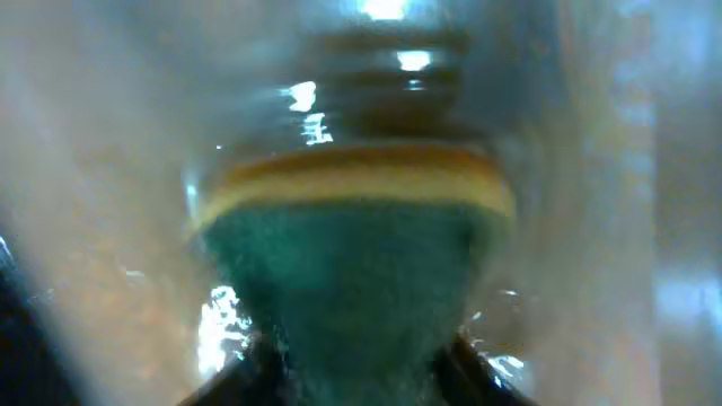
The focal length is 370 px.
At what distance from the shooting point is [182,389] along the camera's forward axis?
0.105 metres

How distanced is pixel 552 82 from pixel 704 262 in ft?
0.184

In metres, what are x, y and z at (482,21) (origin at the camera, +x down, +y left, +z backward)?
(-0.035, -0.024, -0.071)

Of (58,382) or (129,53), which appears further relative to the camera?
(58,382)

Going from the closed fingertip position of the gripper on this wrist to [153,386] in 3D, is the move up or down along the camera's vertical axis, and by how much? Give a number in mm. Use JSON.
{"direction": "down", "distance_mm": 19}

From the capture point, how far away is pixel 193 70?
0.253ft

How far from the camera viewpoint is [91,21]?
0.075m

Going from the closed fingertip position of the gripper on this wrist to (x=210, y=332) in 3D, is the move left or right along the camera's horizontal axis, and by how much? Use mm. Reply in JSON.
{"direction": "left", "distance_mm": 39}

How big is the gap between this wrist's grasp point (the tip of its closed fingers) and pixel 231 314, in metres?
0.033

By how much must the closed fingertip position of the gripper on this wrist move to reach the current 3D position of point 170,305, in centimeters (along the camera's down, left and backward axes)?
(-0.8, 4.9, -0.1)

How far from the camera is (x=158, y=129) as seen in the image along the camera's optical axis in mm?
82

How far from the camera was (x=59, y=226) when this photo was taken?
0.089m

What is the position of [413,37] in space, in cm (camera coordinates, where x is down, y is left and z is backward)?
(-3.2, -1.1, -7.2)

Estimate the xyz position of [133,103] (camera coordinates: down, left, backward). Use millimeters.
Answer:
(-22, 49, -80)

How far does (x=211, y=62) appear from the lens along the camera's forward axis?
76 millimetres

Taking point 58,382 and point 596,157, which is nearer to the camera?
point 596,157

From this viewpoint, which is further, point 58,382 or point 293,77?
point 58,382

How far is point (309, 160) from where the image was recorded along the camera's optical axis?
80mm

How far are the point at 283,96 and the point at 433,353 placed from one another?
62 mm

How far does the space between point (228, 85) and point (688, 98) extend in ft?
0.311

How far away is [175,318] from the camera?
96mm

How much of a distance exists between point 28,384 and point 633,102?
0.162m

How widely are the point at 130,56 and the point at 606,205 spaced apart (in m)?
0.109

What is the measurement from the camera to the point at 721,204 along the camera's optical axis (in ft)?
0.257

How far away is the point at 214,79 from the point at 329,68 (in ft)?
0.081
